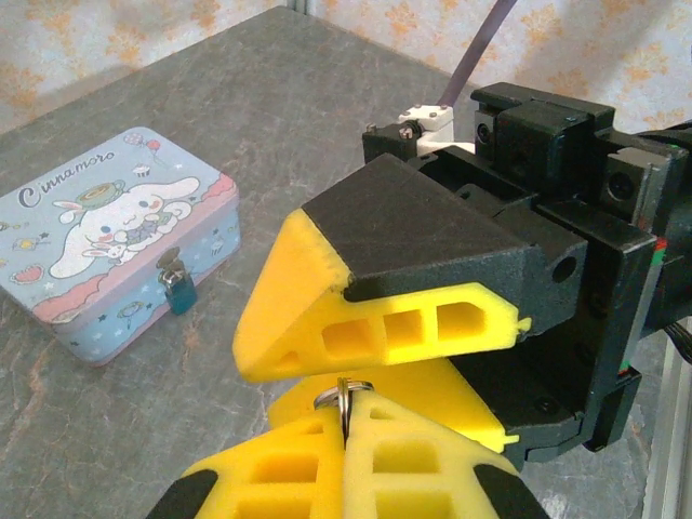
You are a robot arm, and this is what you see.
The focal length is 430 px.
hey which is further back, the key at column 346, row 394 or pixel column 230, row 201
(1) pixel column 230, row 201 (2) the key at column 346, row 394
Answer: 1
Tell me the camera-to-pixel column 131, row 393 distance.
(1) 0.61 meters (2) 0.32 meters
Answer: 2
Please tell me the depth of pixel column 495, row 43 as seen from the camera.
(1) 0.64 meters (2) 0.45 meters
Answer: 1
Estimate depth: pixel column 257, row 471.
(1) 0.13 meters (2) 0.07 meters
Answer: 2
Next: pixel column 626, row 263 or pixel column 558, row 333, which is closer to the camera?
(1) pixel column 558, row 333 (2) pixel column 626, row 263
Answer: 2
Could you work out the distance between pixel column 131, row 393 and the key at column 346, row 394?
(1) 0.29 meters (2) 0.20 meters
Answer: 1
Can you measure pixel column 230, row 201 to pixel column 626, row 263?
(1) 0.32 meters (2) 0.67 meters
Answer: 1
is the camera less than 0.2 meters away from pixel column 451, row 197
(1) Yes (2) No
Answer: 1
